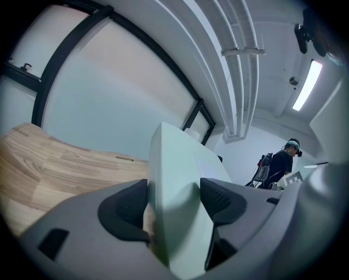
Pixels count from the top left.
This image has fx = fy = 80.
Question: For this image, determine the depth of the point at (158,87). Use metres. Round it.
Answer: ~0.83 m

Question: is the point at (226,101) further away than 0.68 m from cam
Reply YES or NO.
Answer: YES

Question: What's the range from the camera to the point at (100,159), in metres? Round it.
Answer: ~0.34 m

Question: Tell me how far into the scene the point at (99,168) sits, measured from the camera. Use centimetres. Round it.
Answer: ~28 cm

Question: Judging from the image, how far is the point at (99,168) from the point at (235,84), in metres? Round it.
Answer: ~1.48 m

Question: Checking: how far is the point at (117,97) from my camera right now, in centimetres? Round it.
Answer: ~62 cm

